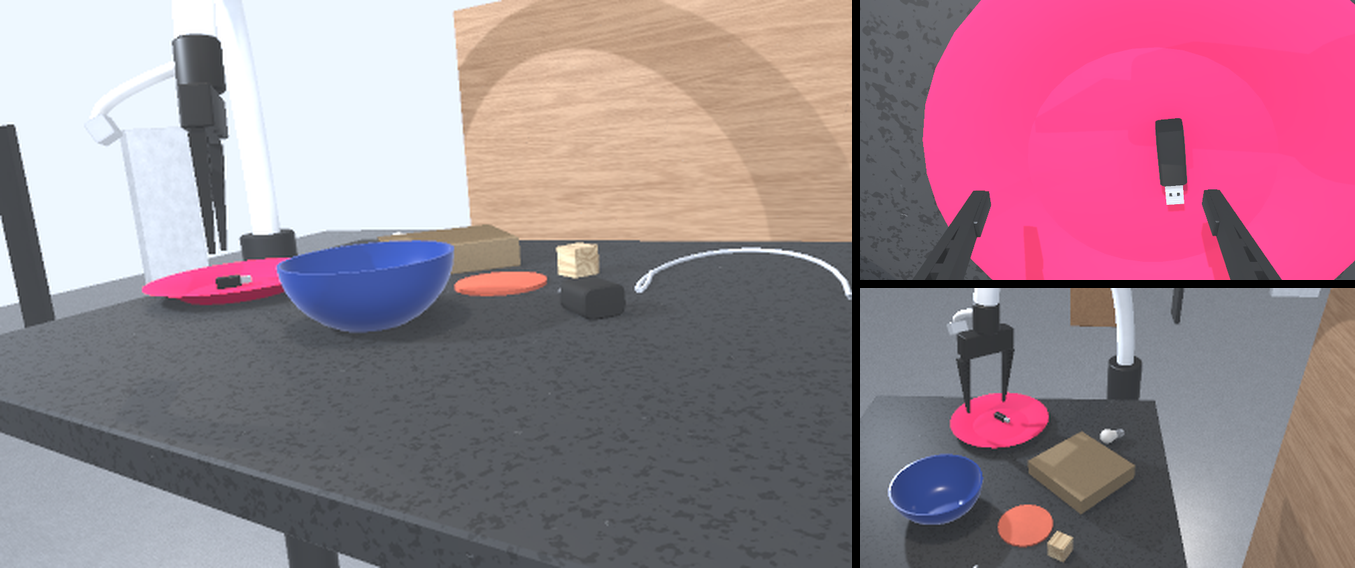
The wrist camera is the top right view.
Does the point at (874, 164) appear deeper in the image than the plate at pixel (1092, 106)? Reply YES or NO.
YES

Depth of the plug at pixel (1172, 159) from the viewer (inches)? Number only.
7.1

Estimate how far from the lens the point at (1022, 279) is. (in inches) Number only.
8.8

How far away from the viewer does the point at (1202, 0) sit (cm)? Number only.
15.5

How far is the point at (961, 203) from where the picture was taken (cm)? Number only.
20.3

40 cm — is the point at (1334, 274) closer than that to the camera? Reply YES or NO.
YES

